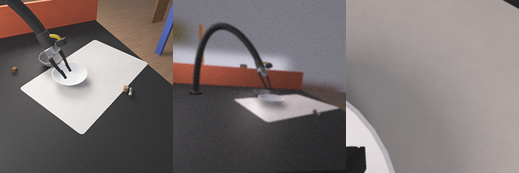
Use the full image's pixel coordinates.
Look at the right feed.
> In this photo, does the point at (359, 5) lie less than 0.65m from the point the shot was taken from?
yes
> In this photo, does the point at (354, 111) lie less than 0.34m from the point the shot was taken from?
yes
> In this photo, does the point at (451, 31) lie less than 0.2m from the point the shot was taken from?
no
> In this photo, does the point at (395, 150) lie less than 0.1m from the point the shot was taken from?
no
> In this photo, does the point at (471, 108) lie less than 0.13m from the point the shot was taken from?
no
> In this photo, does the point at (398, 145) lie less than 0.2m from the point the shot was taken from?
no
